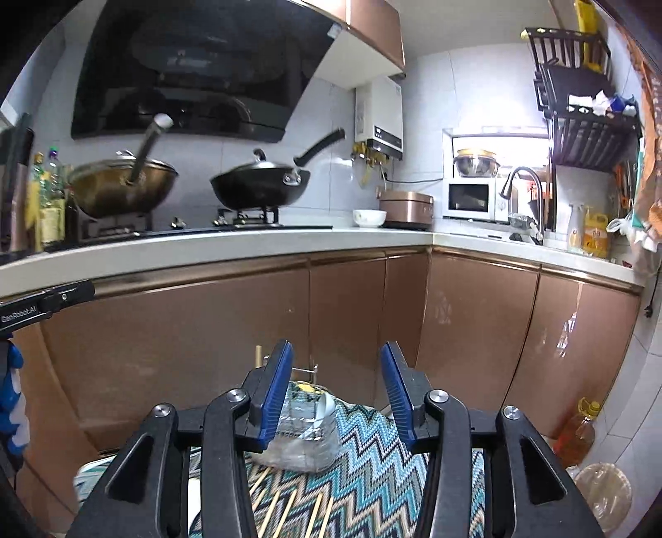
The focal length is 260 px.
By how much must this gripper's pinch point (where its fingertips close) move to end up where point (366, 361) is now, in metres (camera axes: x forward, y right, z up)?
(0.672, 0.094, -0.221)

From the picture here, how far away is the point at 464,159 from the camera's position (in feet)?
4.098

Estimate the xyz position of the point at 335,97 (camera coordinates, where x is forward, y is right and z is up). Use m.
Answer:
(1.188, -0.010, 1.061)

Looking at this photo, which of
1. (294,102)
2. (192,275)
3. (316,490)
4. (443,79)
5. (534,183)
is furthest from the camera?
(443,79)

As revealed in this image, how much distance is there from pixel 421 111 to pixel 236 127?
1.256m

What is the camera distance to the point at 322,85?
1110 mm

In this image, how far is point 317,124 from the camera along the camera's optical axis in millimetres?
1159

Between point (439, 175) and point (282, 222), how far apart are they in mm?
1018

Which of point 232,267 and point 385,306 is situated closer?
point 232,267

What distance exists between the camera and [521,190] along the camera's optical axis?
102.2 cm

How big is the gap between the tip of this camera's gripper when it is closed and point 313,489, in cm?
31.4

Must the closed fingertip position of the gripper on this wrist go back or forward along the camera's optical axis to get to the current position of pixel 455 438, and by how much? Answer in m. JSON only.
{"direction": "back", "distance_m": 0.075}

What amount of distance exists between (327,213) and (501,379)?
114.5 centimetres

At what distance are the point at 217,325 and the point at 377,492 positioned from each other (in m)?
0.392

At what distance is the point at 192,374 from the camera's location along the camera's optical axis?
400 mm

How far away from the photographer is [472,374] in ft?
2.946

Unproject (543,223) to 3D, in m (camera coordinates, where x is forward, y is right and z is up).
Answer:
(0.924, 1.009, 0.287)

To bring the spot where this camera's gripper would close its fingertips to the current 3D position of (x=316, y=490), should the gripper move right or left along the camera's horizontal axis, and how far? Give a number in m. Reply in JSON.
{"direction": "left", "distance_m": 0.031}

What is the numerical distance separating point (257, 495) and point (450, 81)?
6.828 ft

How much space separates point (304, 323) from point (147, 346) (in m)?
0.346

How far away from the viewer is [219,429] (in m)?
0.060

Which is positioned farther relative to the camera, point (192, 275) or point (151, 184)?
point (151, 184)

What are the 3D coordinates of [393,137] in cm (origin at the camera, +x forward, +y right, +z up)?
(136.2, 34.8, 89.1)

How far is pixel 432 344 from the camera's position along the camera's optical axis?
1026 mm

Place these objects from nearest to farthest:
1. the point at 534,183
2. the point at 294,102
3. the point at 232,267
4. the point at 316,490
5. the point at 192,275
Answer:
the point at 316,490, the point at 192,275, the point at 232,267, the point at 294,102, the point at 534,183

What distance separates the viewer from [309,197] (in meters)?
1.217
